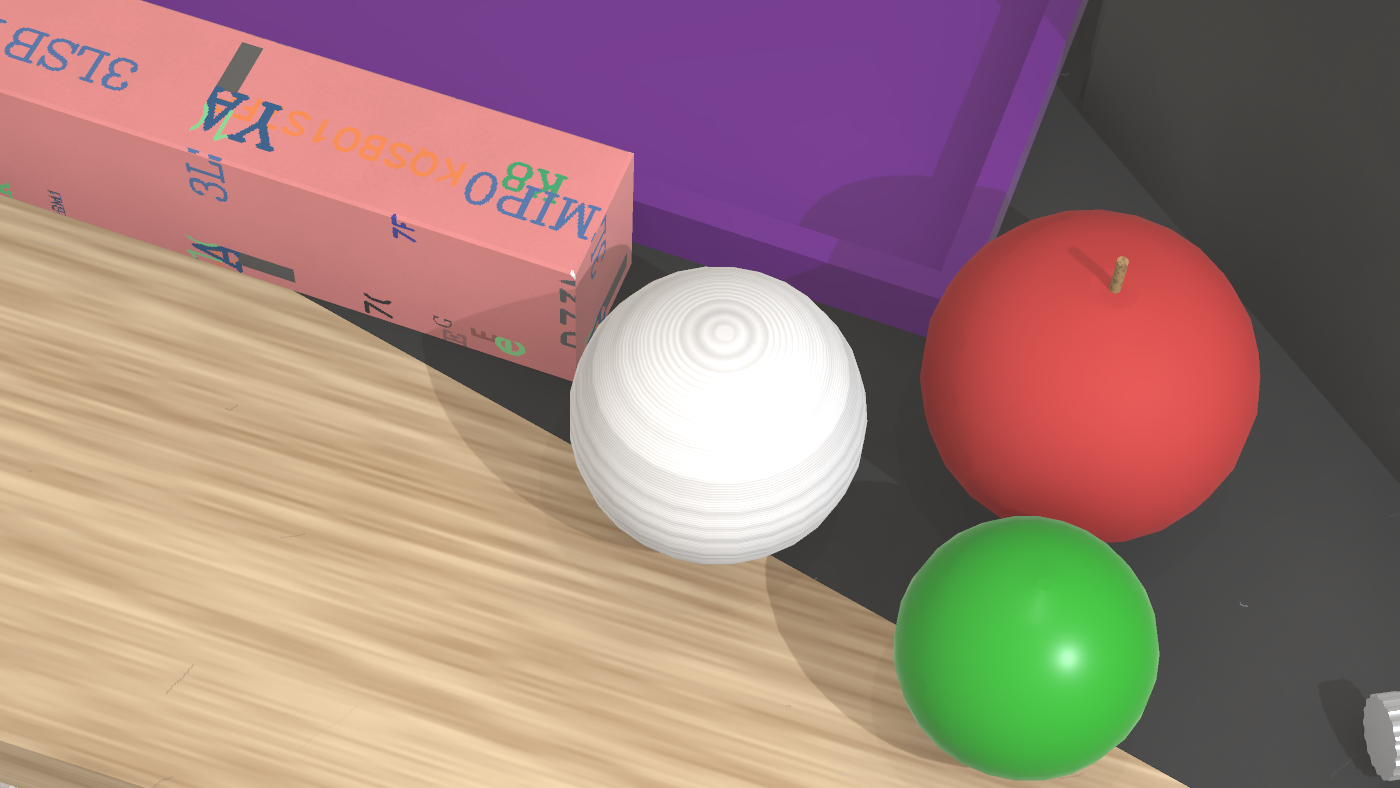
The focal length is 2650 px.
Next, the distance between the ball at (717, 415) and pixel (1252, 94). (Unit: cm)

The direct distance between the ball at (717, 415) and pixel (1252, 94) works out to 15.3 cm.

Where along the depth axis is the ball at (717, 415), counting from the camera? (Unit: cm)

The photo places the ball at (717, 415) at a depth of 55.9 cm.

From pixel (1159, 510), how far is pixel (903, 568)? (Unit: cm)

The 3D distance between pixel (1159, 510) and pixel (903, 568) comes to 6.4 cm.

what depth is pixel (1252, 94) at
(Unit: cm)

In camera coordinates, pixel (1252, 94) has a depth of 61.1 cm.

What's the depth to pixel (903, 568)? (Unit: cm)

From the lens, pixel (903, 568) is about 61.2 cm away.

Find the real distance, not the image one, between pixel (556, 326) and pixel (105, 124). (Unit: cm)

Measured in 3D, the distance from pixel (556, 326) to pixel (105, 124) is 11.5 cm.

